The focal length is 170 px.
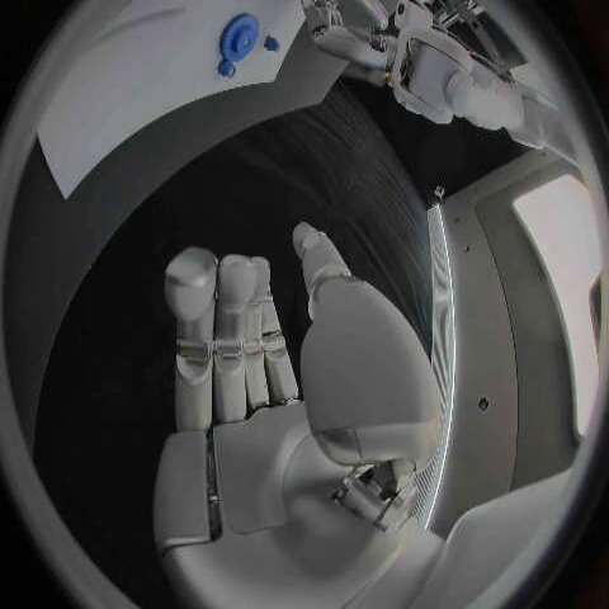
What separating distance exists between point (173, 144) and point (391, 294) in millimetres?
1097

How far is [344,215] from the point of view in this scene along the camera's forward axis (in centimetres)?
89.4

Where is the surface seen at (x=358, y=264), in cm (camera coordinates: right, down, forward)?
(30.5, -17.0, 84.8)

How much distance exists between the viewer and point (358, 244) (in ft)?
2.926

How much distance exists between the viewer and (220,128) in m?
0.241

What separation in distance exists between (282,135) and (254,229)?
23.72 inches

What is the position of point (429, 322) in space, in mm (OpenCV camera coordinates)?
(1135, 124, 1239)

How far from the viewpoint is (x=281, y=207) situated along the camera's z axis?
0.685 meters

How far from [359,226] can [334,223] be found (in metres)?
0.219

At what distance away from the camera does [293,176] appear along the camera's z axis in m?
0.765

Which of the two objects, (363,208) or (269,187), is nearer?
(269,187)

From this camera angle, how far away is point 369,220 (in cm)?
102.8

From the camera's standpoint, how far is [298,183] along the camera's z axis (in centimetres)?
77.2

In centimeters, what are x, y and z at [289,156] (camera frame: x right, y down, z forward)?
(-5.3, -64.2, 78.9)

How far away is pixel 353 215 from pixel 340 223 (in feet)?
0.525

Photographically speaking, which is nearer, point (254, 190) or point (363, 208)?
point (254, 190)

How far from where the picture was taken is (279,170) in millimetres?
729

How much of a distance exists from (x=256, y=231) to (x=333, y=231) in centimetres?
39.3

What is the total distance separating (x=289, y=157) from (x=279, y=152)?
60 millimetres

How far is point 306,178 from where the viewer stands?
0.810 meters
